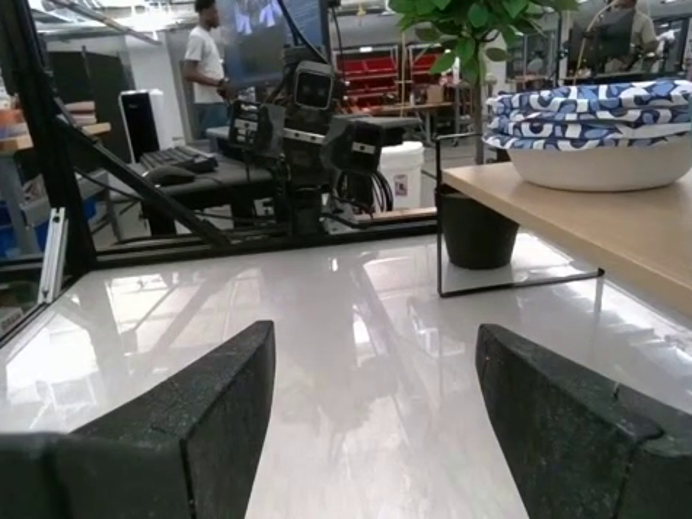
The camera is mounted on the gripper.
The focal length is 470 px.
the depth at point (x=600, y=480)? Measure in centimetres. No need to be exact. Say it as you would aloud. six centimetres
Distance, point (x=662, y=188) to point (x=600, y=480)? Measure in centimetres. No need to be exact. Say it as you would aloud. thirty-eight centimetres
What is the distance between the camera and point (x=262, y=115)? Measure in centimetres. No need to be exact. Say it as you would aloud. fifty-six centimetres
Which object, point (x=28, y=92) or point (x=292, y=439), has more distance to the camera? point (x=28, y=92)
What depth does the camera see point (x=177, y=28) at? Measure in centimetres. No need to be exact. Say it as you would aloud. three hundred fifty-one centimetres
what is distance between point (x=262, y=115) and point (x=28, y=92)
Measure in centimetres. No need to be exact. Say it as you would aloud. thirty-five centimetres
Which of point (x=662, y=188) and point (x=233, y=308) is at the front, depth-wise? point (x=662, y=188)
